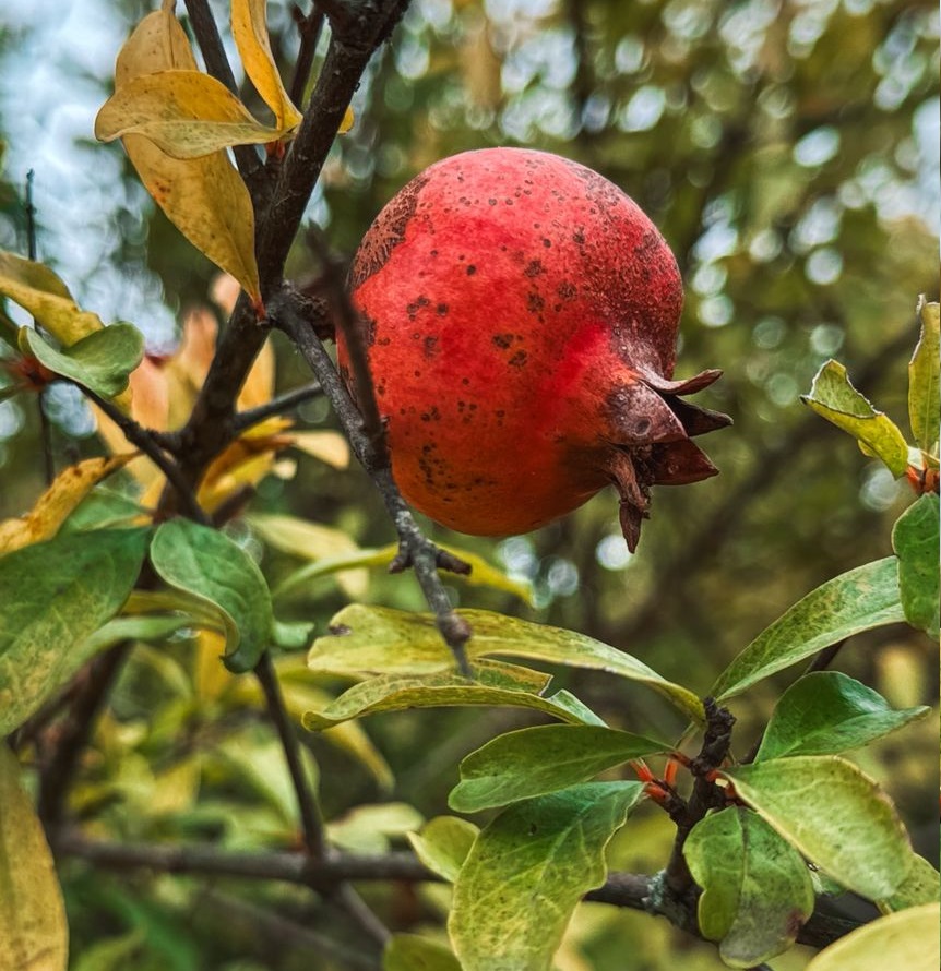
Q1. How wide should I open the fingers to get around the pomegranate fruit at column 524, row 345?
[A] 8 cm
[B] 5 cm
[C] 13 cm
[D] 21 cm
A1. A

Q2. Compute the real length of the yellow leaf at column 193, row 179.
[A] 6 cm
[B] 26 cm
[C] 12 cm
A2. A

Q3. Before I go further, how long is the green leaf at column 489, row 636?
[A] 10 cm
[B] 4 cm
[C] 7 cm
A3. C

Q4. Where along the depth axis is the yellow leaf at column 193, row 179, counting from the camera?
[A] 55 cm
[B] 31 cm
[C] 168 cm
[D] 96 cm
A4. B

